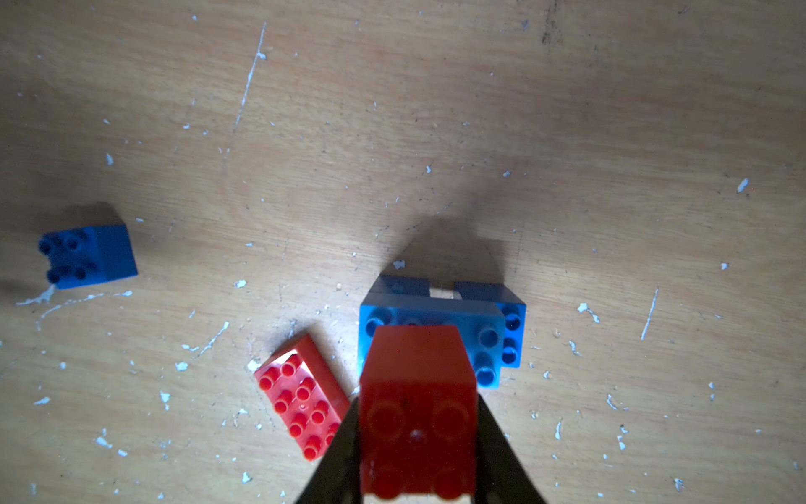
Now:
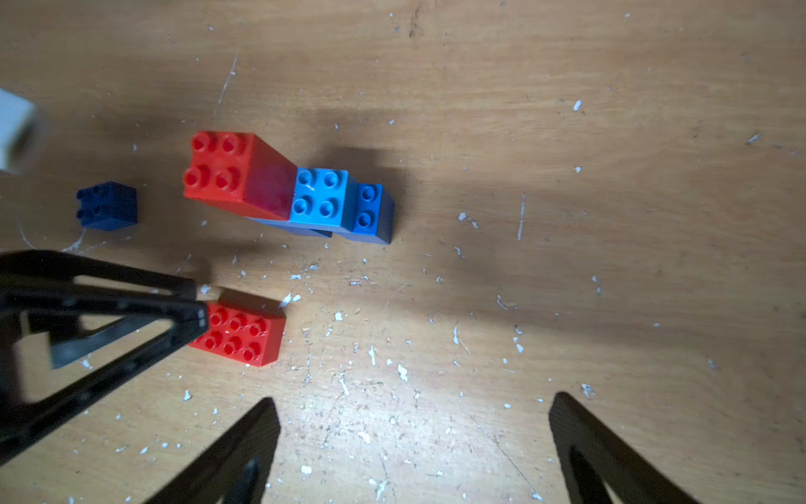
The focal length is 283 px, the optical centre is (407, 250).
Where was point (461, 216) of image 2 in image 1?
[581, 307]
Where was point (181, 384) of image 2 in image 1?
[237, 466]
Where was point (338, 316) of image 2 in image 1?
hidden
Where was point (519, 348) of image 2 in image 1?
[621, 445]
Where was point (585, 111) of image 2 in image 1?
[750, 195]
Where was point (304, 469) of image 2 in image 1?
out of view
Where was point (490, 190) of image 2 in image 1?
[619, 280]
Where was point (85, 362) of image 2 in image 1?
[100, 439]
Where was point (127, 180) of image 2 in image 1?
[108, 212]
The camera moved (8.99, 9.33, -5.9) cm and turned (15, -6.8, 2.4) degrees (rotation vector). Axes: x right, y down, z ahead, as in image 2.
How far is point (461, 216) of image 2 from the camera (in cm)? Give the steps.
Match in image 1: (581, 307)
Lens distortion: small
Corrected for the turn = (581, 307) rotated by (-15, 6.8, -2.4) degrees = (656, 390)
Parallax in x = 656 − 461 = 195 px
Pixels from centre = 656 − 407 = 249 px
Depth = (focal length × move right − pixels from centre × move ahead) / parallax = (283 × 8.99 − 249 × (-5.9)) / 195 = (2544.17 − (-1469.1)) / 195 = 4013.27 / 195 = 20.6 cm
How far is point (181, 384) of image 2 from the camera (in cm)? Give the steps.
Match in image 1: (237, 466)
Lens distortion: small, but non-square pixels can throw off triangulation
Depth ≈ 22.5 cm
